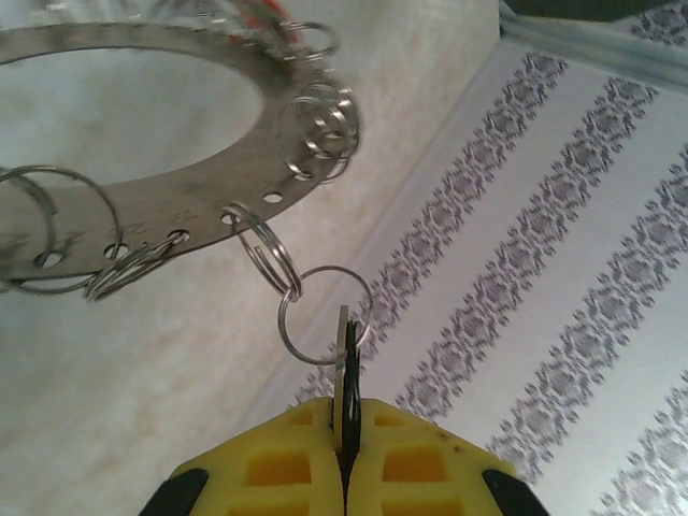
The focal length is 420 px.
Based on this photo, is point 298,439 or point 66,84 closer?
point 298,439

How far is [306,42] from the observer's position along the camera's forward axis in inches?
14.44

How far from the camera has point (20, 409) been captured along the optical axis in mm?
333

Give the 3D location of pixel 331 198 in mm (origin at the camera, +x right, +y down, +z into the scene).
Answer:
(-16, -80, 527)

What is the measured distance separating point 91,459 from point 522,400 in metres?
0.519

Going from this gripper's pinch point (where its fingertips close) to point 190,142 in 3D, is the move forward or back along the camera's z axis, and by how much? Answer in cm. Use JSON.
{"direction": "forward", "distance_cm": 23.6}

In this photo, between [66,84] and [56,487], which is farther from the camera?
[56,487]

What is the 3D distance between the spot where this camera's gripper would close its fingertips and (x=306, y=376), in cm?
60.3

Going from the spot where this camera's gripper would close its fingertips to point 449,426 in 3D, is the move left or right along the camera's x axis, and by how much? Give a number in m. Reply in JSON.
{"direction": "right", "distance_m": 0.147}

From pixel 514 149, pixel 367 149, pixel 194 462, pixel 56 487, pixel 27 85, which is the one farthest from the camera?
pixel 514 149

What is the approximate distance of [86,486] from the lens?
44.3cm

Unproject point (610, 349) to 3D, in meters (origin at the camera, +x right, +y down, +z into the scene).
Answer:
(0.348, 0.114, 0.548)

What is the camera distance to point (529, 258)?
611mm

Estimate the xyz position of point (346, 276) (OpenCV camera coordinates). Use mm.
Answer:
(4, 23, 681)

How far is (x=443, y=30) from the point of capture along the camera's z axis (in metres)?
0.529

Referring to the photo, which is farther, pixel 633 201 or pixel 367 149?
pixel 633 201

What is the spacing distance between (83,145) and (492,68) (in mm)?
642

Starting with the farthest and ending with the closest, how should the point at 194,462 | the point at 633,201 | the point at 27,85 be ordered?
the point at 633,201
the point at 27,85
the point at 194,462

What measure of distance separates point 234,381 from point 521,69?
25.95 inches

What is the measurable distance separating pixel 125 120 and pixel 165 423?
36.3 centimetres

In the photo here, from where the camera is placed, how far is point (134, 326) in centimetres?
38.3

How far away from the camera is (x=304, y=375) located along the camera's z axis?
2.217 feet

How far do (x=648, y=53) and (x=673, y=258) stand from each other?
29.8 centimetres

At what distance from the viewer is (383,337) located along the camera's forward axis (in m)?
0.653

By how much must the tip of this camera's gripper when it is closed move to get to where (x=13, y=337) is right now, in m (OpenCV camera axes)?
(-0.236, 0.018, 0.205)

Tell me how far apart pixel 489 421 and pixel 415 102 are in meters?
0.445

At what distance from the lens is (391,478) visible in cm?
6.9
